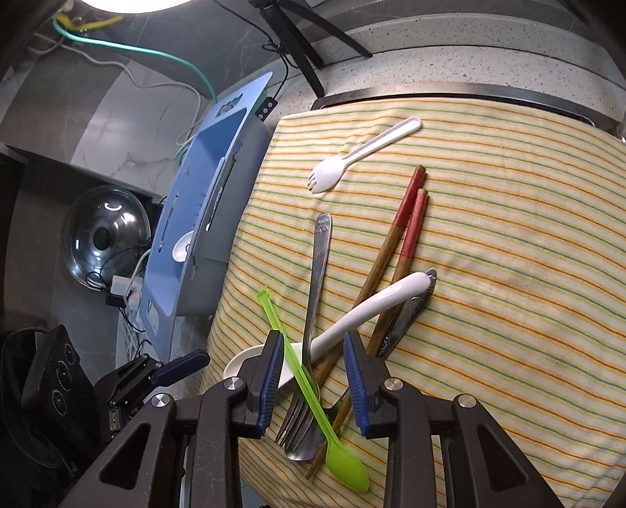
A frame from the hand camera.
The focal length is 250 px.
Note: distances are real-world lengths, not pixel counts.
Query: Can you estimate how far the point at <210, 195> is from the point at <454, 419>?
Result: around 255 millimeters
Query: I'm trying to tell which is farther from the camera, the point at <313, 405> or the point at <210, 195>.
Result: the point at <210, 195>
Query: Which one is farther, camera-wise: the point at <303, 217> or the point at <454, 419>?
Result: the point at <303, 217>
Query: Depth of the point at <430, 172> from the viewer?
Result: around 146 millimeters
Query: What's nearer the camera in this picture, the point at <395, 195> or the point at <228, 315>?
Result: the point at <395, 195>
